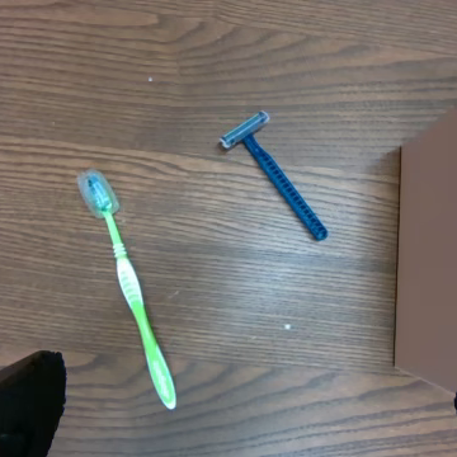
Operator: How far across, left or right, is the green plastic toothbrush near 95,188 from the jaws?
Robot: Best guess: 120 mm to the left.
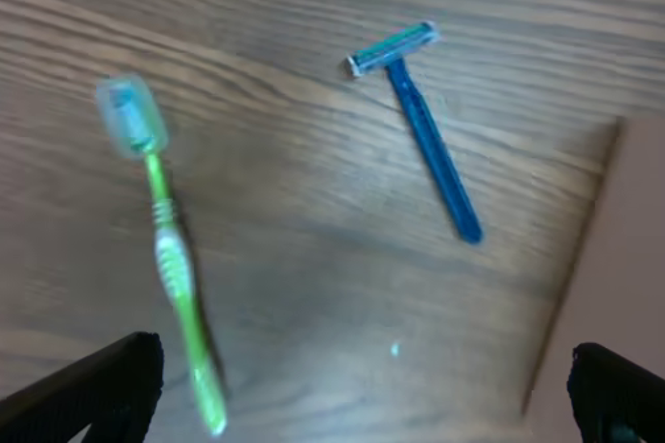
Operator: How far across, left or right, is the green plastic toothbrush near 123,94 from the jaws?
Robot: Best guess: 104 mm to the left.
